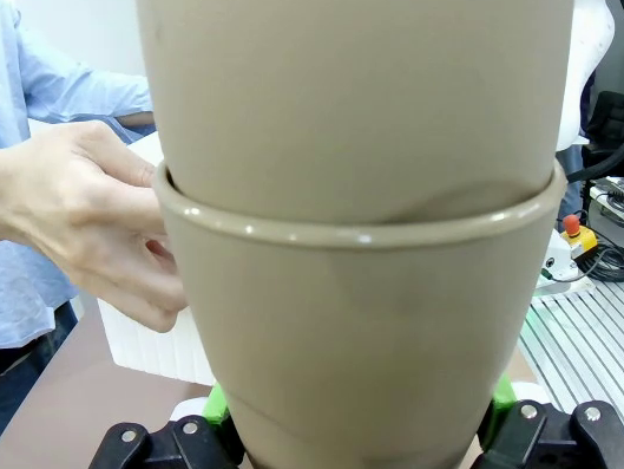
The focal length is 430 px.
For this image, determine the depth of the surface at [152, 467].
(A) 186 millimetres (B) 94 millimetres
B

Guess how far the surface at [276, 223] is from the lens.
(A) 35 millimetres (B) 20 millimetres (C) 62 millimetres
C

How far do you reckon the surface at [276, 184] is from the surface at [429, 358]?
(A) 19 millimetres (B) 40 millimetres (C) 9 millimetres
B

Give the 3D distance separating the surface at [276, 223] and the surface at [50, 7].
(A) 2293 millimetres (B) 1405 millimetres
A

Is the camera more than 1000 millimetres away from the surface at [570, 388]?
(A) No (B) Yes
A

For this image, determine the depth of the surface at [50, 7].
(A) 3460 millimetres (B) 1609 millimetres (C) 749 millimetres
B

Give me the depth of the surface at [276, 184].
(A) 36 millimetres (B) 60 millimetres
B

